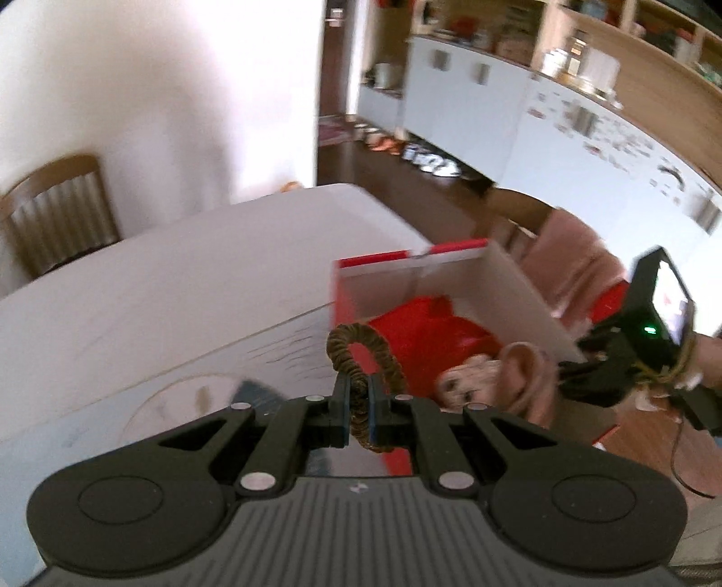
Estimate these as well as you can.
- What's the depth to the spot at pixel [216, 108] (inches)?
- 37.2in
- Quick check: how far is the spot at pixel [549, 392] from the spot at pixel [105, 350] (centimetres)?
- 51.6cm
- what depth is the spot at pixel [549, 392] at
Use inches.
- 10.9in
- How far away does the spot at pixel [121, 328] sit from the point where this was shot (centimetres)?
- 36.9cm
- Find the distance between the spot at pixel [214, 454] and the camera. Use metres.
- 0.064m
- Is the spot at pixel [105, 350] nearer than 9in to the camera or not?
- nope
